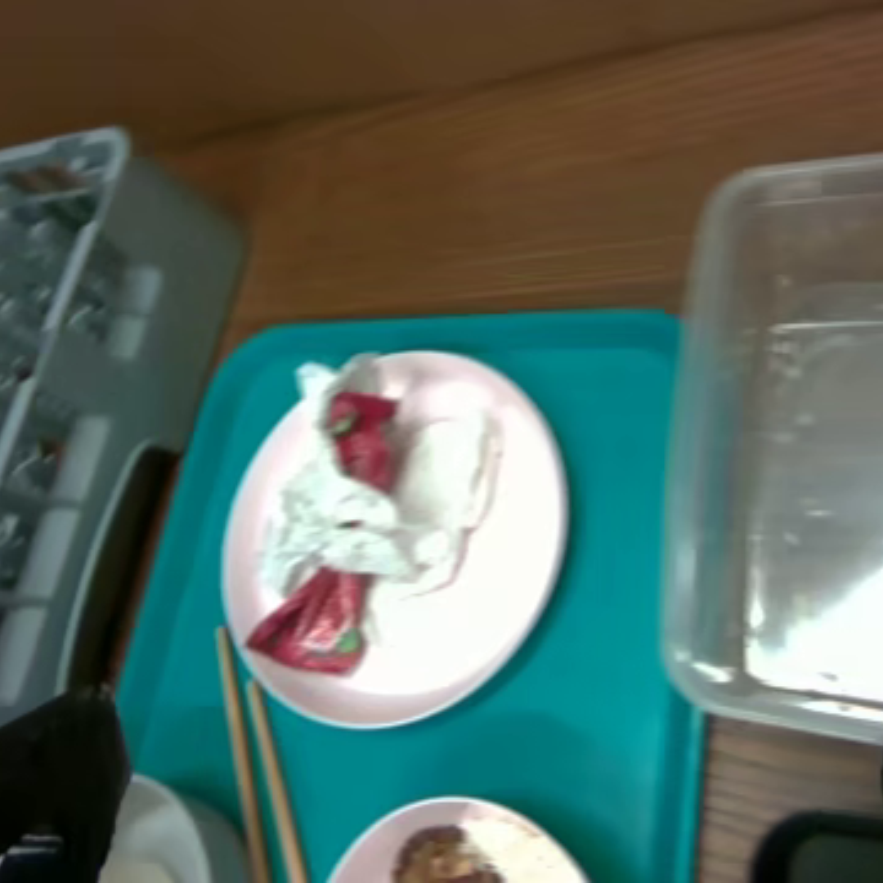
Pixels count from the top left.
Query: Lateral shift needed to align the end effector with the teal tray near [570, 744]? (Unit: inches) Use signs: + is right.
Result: 1.1
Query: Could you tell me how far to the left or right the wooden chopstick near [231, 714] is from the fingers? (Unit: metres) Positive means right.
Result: -0.137
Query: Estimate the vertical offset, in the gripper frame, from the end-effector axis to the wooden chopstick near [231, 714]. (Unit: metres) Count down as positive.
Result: 0.222
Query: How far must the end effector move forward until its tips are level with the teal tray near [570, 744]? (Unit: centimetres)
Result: 18.1
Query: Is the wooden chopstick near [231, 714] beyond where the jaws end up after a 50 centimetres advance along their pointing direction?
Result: No.
